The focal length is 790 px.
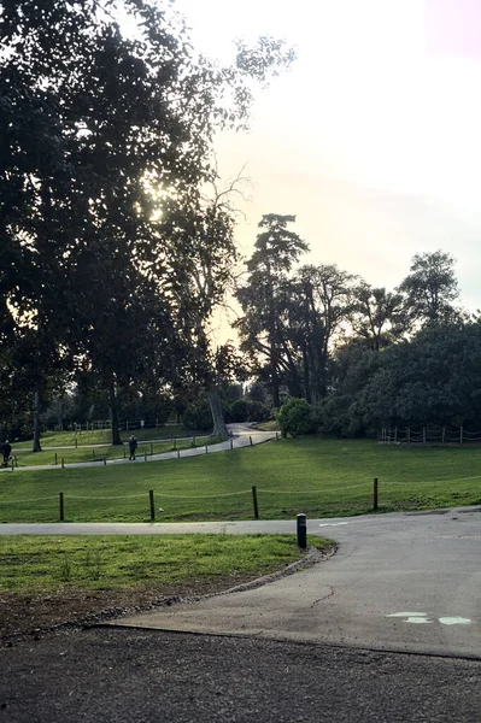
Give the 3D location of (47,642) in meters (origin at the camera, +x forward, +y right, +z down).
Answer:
(7.12, -1.74, 2.55)

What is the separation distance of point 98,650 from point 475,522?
46.0 feet

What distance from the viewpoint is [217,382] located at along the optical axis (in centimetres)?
995

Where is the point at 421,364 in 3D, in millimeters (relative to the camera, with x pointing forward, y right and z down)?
(52125, 11969, 199)

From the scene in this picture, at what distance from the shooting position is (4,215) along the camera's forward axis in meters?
8.48

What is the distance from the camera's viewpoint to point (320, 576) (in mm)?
11508

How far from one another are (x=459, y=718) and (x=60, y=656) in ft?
10.9

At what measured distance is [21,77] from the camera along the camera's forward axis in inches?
346

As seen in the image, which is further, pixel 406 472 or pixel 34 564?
pixel 406 472

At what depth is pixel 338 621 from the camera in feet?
25.6

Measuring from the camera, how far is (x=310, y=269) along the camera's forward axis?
7656cm

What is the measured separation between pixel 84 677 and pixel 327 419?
179 feet

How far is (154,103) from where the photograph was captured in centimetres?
954

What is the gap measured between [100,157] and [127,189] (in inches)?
21.2

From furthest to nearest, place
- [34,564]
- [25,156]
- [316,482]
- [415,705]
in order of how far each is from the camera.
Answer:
[316,482]
[34,564]
[25,156]
[415,705]

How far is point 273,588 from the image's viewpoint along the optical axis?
33.6 ft

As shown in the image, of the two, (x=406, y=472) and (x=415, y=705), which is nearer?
(x=415, y=705)

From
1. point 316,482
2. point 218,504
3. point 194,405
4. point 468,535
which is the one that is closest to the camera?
point 194,405

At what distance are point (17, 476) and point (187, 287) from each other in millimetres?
37739

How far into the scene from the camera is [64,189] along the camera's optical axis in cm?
866

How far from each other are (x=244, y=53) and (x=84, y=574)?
8.31 meters

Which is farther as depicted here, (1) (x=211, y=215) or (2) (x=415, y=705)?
(1) (x=211, y=215)

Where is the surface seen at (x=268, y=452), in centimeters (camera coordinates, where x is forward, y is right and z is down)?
(5209, 183, 602)
